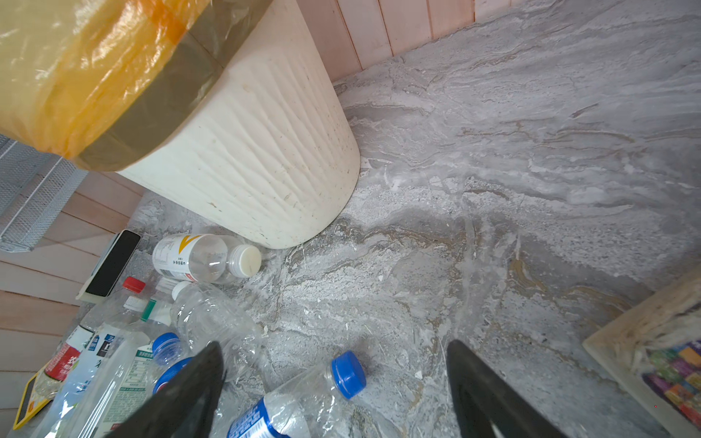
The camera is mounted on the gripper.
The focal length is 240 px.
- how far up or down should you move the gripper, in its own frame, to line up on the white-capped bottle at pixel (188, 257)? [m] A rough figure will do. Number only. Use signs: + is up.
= -0.11
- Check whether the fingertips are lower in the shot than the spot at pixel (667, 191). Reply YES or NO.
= YES
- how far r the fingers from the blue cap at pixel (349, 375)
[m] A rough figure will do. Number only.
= 0.13
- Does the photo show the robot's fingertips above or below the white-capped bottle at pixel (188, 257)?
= below
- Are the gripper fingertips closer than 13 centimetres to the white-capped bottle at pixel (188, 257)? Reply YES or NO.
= NO
